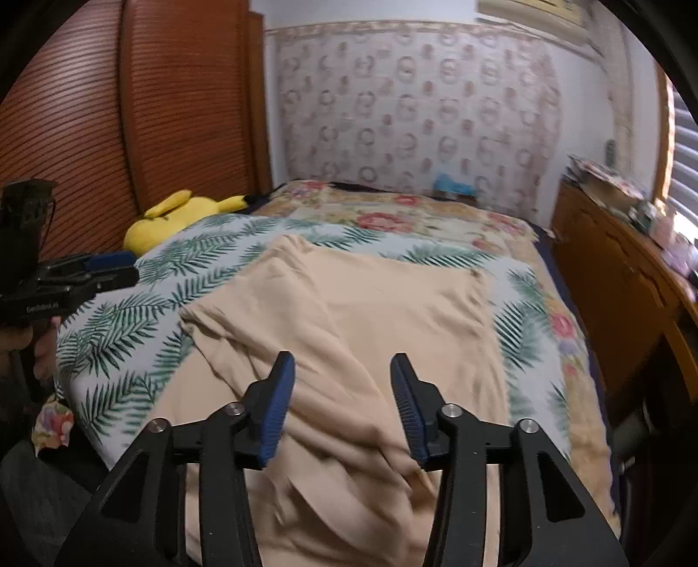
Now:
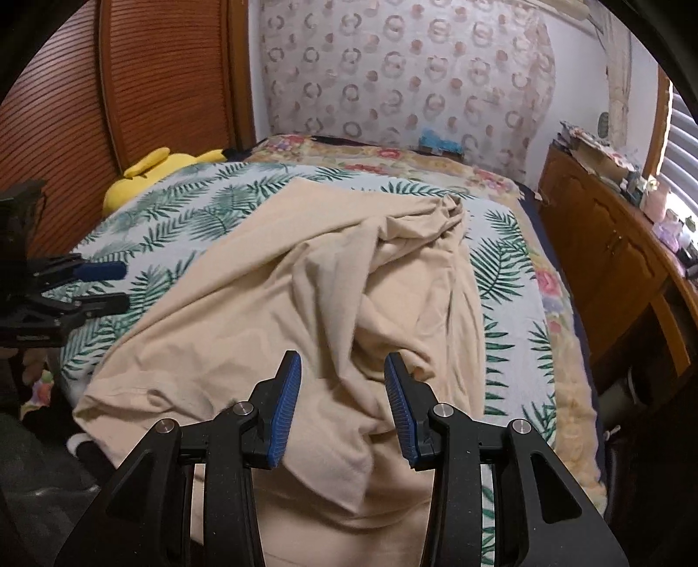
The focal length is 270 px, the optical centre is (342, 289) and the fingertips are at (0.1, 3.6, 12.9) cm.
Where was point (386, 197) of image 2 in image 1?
[418, 269]
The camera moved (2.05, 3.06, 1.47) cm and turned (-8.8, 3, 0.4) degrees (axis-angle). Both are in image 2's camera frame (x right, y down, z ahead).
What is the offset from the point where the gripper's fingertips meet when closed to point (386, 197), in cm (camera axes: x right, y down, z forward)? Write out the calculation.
Match in image 1: (418, 269)
Lens distortion: too large to triangulate
Estimated depth: about 33.1 cm
Right of the camera: about 5.7 cm
Down from the camera: about -11.8 cm
Offset = (right, down, depth) - fingertips = (5.7, -11.8, 33.1) - (0.1, 3.6, 12.9) = (5.6, -15.4, 20.2) cm
Would closing now pinch that exact spot? no
